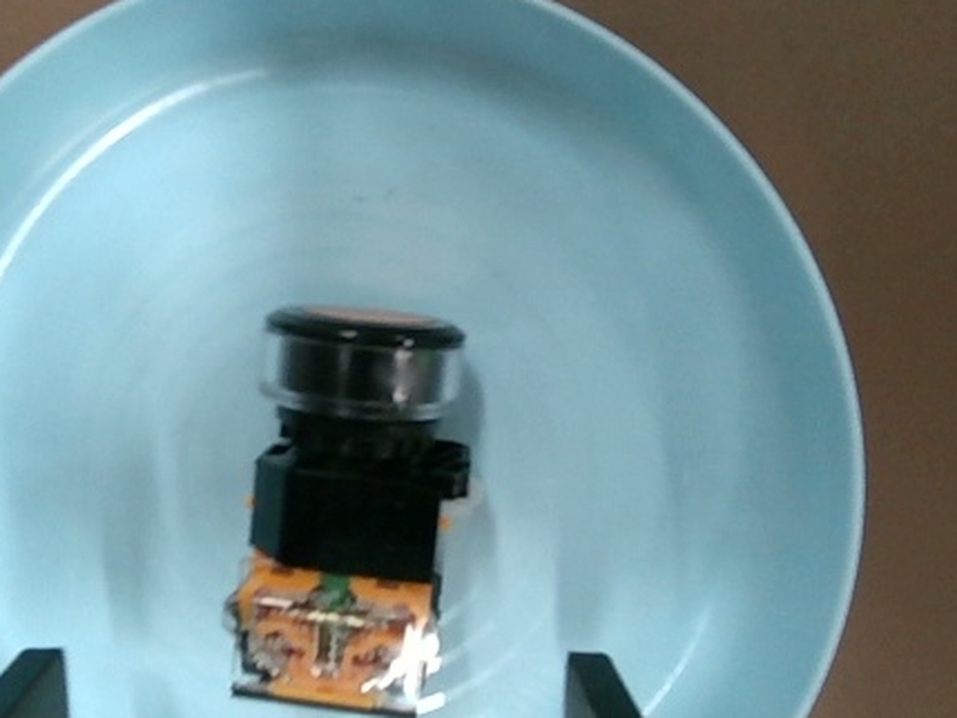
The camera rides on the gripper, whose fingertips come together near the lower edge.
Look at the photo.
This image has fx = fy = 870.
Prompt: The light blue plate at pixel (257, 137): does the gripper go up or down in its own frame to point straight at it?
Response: Up.

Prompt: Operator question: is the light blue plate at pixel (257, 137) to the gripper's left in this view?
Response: Yes.

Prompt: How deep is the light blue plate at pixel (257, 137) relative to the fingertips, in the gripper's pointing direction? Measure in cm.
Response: 0.8 cm.

